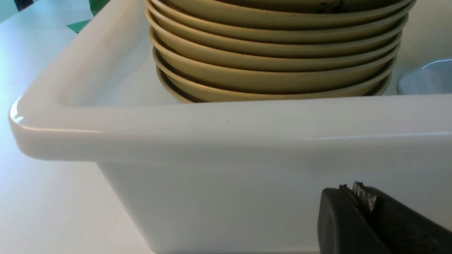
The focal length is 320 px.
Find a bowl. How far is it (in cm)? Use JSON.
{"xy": [221, 12], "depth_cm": 19.5}
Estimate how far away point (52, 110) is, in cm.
14.4
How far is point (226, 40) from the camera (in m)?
0.20
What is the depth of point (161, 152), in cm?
12.9
